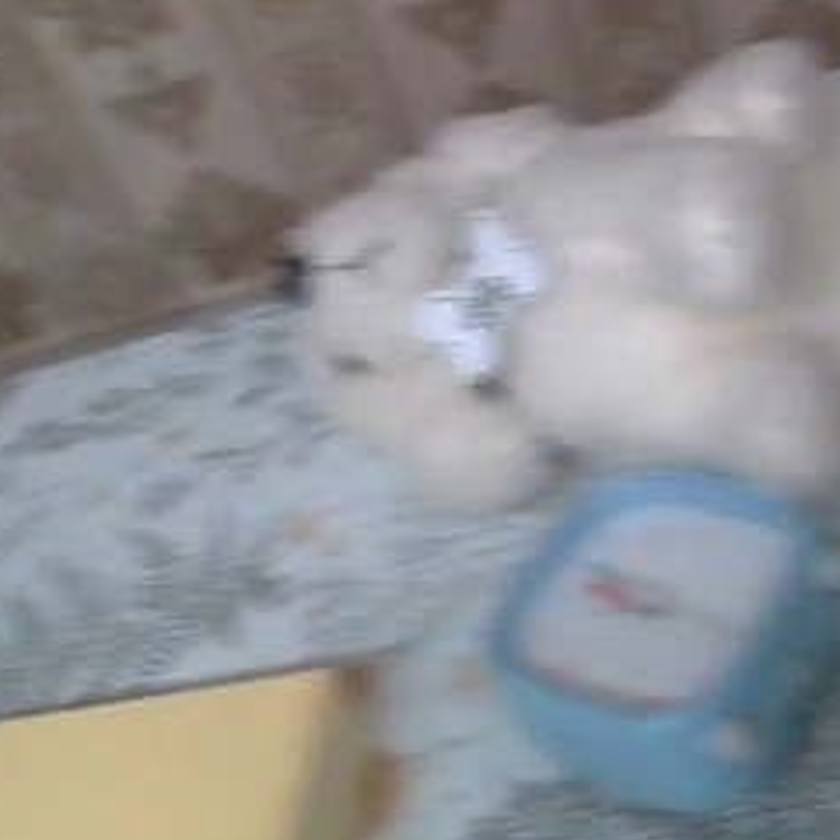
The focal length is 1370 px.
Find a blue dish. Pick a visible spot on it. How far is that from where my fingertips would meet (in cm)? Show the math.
Where the fingertips would meet: at (563, 740), depth: about 9.3 cm
Blue dish: at (701, 747), depth: about 35.1 cm
Ahead = object depth - fingertip depth = 35.1 - 9.3 = 25.8 cm
Right of the fingertips: about 3.9 cm
Down from the fingertips: about 10.0 cm
Straight-line distance = sqrt(ahead^2 + right^2 + down^2) = sqrt(25.8^2 + 3.9^2 + 10.0^2) = 27.9 cm
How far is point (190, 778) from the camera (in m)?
0.389
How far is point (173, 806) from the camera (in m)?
0.383
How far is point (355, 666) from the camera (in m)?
0.457
